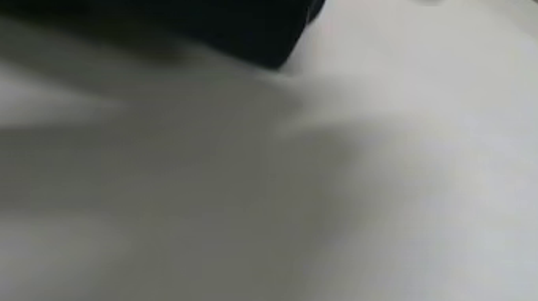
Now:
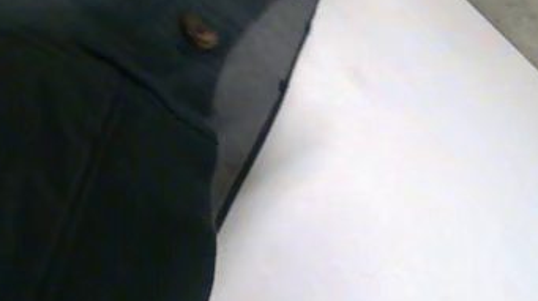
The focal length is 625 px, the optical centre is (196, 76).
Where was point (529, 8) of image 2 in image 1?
out of view
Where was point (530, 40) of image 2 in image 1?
out of view
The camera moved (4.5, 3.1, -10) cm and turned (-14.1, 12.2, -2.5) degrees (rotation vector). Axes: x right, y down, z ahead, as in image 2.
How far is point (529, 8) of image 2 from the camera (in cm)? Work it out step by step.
Match in image 1: out of view, so can't triangulate
Depth ≈ 60.7 cm
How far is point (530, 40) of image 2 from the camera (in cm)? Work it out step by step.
Match in image 1: out of view, so can't triangulate
Depth ≈ 61.3 cm
